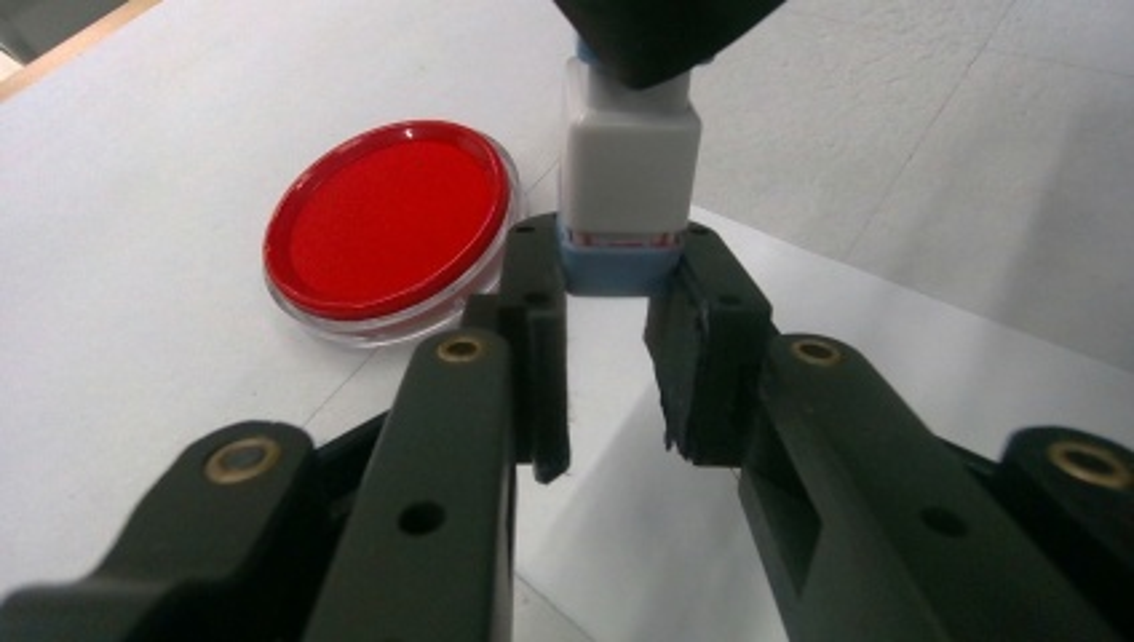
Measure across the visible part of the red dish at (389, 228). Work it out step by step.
Real span: about 7.7 cm
Edges: (293, 313), (501, 144)
Span in pixels = sqrt((501 - 293)^2 + (313 - 144)^2) = 268 px
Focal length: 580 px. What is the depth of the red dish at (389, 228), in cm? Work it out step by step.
Distance from the camera = focal length * real span / span in pixels = 580 * 7.7 / 268 = 16.7 cm
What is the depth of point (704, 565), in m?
0.116
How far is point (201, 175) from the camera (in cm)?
22.6
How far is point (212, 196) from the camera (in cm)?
21.7
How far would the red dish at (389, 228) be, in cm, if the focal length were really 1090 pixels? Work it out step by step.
Distance from the camera = focal length * real span / span in pixels = 1090 * 7.7 / 268 = 31.3 cm
